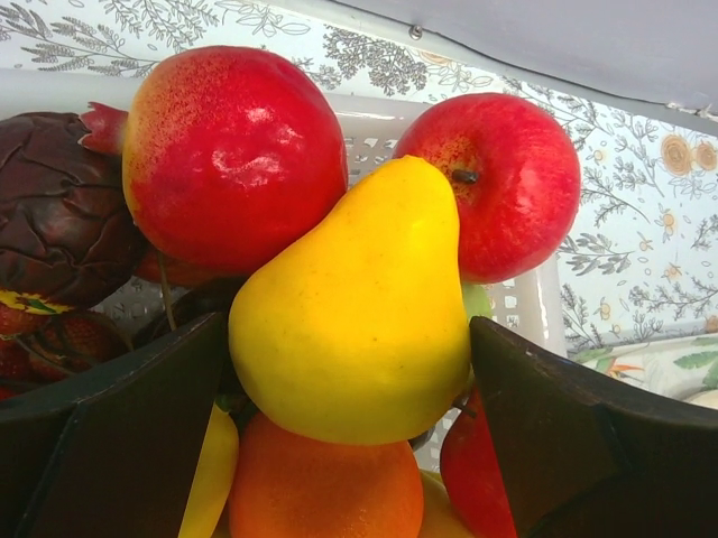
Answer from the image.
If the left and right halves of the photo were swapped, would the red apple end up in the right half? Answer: no
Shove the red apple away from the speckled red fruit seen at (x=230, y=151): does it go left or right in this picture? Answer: right
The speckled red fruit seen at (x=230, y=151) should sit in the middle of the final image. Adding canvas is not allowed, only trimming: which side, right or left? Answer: right
